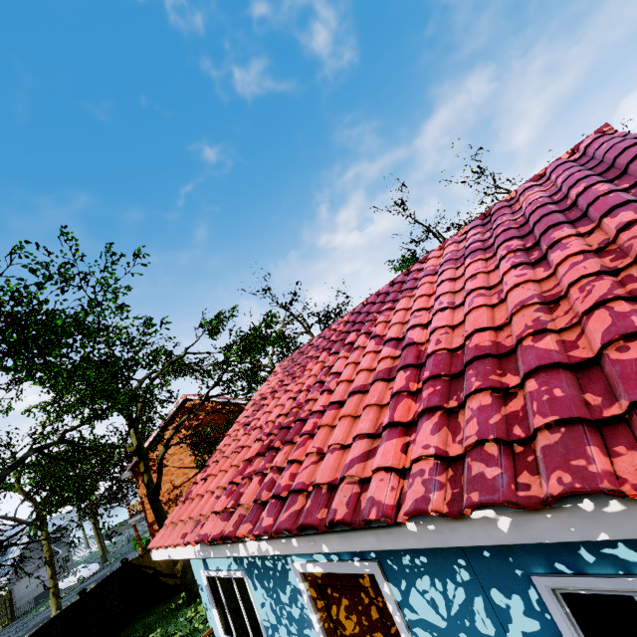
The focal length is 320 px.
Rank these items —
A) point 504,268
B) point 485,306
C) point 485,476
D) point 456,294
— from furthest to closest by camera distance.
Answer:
point 456,294
point 504,268
point 485,306
point 485,476

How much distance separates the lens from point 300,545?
3.60m

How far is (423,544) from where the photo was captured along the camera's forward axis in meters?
2.55

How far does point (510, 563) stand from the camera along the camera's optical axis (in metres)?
2.72

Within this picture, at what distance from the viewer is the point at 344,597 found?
4.16 meters

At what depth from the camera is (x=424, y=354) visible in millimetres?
4340

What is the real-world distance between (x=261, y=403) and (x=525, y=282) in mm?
7343

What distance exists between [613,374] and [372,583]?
349 cm

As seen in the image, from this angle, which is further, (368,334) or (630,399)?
(368,334)

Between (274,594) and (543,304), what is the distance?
231 inches

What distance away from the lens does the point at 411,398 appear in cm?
380

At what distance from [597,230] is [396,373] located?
281 centimetres

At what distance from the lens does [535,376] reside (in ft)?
8.47

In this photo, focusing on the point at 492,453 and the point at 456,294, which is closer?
the point at 492,453

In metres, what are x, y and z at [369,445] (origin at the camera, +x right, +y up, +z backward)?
(0.60, -1.48, -3.72)

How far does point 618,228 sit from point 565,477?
2.66 m

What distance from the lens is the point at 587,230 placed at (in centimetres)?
362

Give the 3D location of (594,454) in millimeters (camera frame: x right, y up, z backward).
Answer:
(1633, -803, -1883)

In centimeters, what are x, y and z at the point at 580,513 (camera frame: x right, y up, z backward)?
(152, -113, -185)

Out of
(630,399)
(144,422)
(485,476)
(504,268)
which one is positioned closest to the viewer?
(630,399)

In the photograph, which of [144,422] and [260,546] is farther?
[144,422]

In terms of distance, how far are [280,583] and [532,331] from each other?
5.25 metres

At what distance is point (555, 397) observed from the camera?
2293 mm
